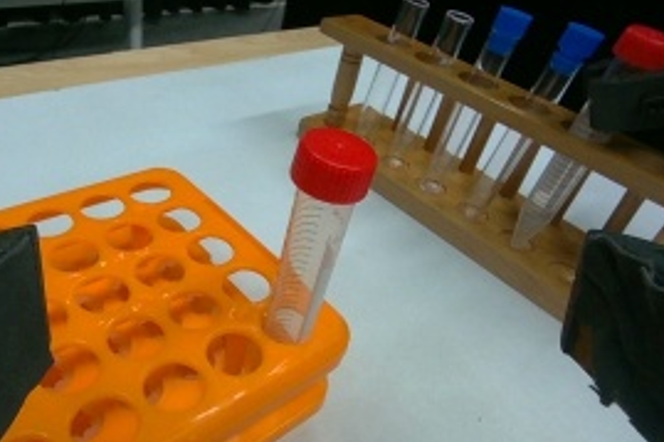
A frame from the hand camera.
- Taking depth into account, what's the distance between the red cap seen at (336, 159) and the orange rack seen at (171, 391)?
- 86mm
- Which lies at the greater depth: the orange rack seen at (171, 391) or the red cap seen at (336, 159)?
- the orange rack
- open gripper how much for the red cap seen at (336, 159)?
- 19mm
